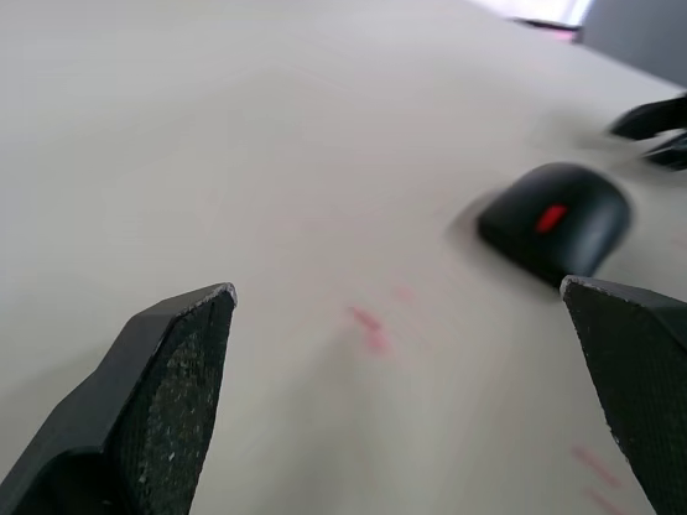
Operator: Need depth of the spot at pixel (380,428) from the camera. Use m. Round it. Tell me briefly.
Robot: Somewhere near 0.15 meters.
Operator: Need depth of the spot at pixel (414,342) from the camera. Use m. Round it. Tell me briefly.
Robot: Somewhere near 0.18 meters.
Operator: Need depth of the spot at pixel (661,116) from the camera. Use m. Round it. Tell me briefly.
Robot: Somewhere near 0.37 meters.
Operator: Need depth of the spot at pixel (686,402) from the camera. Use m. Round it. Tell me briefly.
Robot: Somewhere near 0.07 meters.
